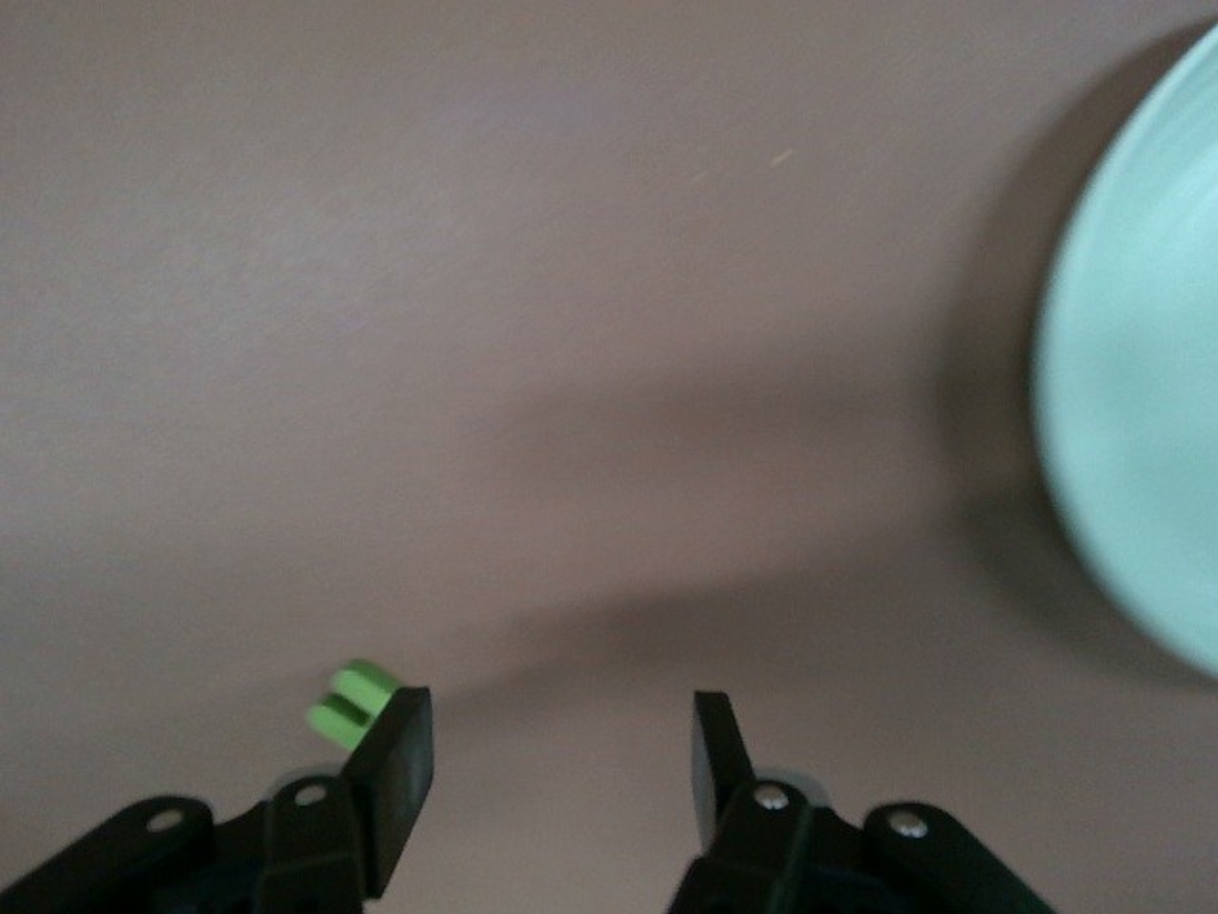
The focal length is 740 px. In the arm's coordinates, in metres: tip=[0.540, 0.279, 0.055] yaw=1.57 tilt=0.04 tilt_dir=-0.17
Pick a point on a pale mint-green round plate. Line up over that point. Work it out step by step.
Pale mint-green round plate: at (1127, 337)
Going straight down, the gripper lands at: (577, 627)
Offset right in the image ≈ 0.154 m
Offset up in the image ≈ 0.085 m
Image right, in the arm's axes = (cos(yaw), sin(yaw)) = (cos(1.57), sin(1.57)) = (0.001, 1.000)
Image up, in the arm's axes = (-sin(yaw), cos(yaw)) = (-1.000, 0.001)
Move = offset right × image right + offset up × image up = 0.154 × (0.001, 1.000) + 0.085 × (-1.000, 0.001) = (-0.085, 0.154) m
Target = tip + move = (0.540, 0.279) + (-0.085, 0.154) = (0.455, 0.433) m
Length of the move = √((-0.085)² + 0.154²) = 0.176 m
Already lined up (within 0.02 m)? 0.176 ≥ 0.02, so no
